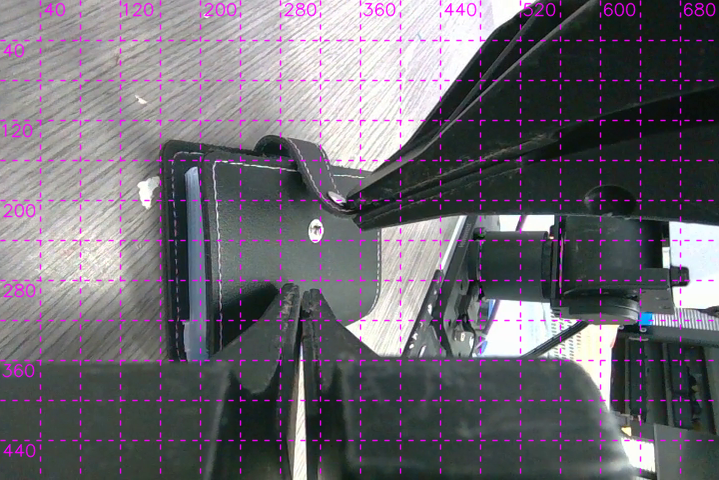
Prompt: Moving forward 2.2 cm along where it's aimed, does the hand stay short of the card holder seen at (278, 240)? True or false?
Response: false

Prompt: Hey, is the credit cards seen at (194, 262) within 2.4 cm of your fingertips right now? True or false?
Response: false

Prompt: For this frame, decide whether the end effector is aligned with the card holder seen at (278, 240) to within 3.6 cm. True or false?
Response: true

